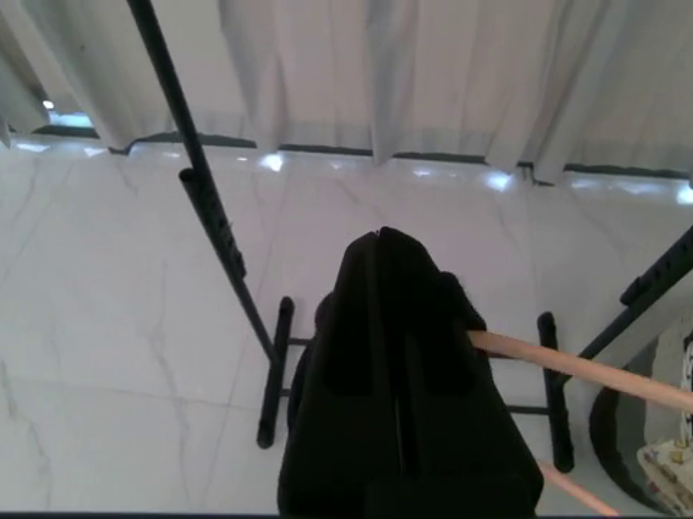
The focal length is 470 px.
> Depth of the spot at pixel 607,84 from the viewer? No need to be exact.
129 centimetres
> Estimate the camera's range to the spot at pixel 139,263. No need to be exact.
143 centimetres
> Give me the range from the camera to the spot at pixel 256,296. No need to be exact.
136 centimetres
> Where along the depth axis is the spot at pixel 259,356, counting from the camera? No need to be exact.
126 centimetres
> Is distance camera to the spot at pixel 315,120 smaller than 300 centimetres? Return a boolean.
true
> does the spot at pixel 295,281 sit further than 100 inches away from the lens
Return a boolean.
false
